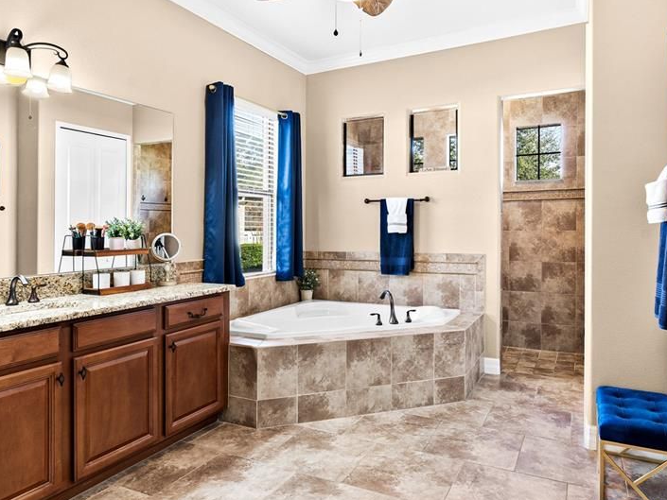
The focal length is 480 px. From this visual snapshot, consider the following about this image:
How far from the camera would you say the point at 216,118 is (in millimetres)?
3732

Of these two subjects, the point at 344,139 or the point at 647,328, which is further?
the point at 344,139

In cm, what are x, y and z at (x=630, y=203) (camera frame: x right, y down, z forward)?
(158, -25, 253)

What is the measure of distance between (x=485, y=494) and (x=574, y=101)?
408cm

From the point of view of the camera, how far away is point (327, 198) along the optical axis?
197 inches

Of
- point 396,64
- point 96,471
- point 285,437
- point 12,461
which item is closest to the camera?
point 12,461

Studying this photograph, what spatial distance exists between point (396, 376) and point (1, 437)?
2.33 metres

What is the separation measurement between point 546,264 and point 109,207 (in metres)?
4.16

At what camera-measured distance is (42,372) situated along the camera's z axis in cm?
210

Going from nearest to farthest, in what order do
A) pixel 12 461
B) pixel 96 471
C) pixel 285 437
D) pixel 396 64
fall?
pixel 12 461
pixel 96 471
pixel 285 437
pixel 396 64

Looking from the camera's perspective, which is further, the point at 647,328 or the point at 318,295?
the point at 318,295

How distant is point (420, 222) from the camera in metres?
4.52

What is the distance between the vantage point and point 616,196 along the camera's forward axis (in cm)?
256

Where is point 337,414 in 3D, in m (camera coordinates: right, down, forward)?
(0.03, 1.13, 3.32)

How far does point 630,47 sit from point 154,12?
2.97 meters

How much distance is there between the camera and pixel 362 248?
4.81 m

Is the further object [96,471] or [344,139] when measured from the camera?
[344,139]

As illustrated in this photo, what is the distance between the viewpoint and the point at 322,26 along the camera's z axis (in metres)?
4.12

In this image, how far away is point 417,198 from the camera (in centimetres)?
452

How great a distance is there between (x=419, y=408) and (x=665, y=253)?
198cm

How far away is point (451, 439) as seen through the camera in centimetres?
291

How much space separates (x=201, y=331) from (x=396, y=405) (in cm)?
148

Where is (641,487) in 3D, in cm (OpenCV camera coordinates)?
(150, 116, 233)
